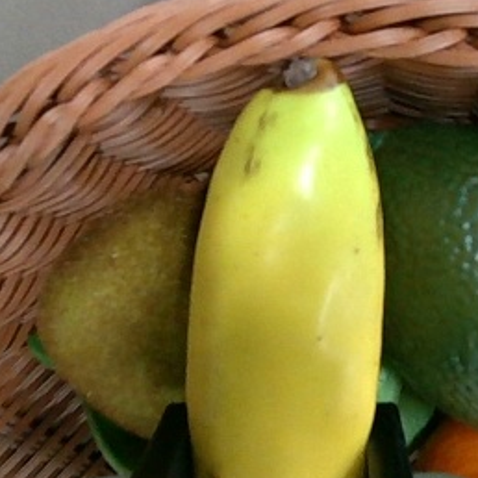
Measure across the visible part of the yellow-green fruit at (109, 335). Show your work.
Actual span ≈ 5.0 cm
Opposite edges: (101, 415), (123, 203)
Apparent span = √((123 − 101)² + (415 − 203)²) = 213 px
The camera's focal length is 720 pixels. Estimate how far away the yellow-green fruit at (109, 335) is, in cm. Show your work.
Distance from the camera = focal length × actual span / apparent span = 720 × 5.0 / 213 = 16.9 cm
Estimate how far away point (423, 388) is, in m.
0.162
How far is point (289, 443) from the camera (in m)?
0.128
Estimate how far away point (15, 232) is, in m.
0.162
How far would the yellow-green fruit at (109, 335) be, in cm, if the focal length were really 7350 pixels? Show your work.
Distance from the camera = focal length × actual span / apparent span = 7350 × 5.0 / 213 = 172.5 cm
